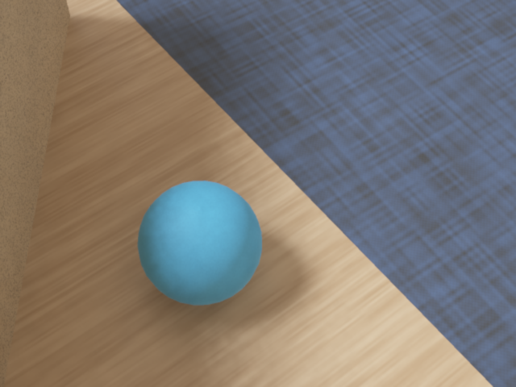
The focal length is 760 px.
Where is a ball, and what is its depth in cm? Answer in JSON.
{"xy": [199, 243], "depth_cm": 32.1}
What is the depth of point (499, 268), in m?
0.38
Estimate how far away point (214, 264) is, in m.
0.32
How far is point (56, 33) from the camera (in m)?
0.44
